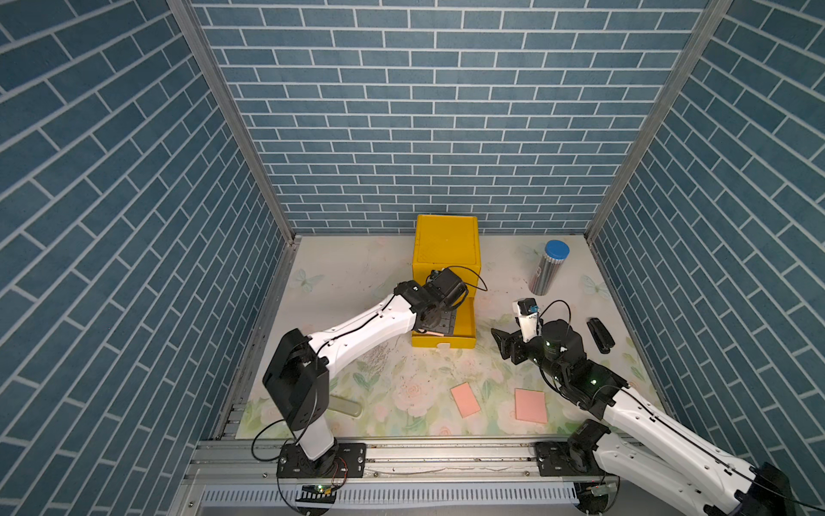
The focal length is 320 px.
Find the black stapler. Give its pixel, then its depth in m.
(604, 341), 0.925 m
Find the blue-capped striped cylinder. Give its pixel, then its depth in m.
(545, 274), 0.982 m
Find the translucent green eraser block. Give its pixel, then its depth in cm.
(352, 408), 80.0 cm
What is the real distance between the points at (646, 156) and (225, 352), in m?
1.367
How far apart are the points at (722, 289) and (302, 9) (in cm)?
115.2
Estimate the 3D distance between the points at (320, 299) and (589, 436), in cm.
86.8
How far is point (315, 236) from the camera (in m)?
1.262
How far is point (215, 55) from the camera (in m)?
0.793
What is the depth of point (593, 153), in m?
1.010
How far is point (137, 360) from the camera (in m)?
0.610
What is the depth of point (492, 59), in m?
0.802
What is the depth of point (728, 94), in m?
0.704
